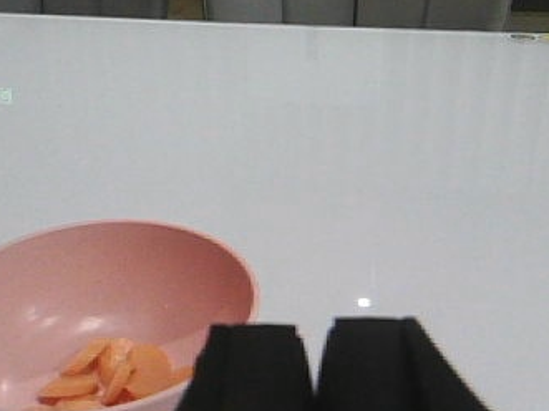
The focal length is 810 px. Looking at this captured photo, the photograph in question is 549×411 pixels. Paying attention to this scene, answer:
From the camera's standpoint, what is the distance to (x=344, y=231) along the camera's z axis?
0.513 meters

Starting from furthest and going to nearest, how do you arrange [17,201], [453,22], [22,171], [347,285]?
[453,22] > [22,171] > [17,201] > [347,285]

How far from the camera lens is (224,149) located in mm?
616

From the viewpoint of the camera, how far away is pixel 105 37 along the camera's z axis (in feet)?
2.810

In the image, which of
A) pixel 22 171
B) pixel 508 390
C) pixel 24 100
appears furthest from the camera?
pixel 24 100

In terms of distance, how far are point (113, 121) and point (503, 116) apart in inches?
12.77

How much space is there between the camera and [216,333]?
11.0 cm

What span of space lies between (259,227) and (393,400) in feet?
1.361

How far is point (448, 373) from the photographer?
0.336 feet

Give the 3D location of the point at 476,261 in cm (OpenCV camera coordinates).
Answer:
(12.0, 3.3, 48.5)

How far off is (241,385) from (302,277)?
14.34 inches

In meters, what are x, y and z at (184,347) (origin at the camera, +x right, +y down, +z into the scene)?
(-0.042, 0.066, 0.390)

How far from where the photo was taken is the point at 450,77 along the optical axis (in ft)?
2.522

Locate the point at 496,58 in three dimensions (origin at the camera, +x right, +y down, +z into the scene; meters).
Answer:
(0.226, -0.149, 0.821)

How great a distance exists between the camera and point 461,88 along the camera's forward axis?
0.742m

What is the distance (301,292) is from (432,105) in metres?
0.311

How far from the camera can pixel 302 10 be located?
1287 mm

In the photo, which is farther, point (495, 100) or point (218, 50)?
point (218, 50)

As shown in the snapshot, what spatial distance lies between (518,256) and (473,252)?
26 millimetres

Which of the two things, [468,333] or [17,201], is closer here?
[468,333]

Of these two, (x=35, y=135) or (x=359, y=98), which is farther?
(x=359, y=98)

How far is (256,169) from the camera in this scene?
0.586 m
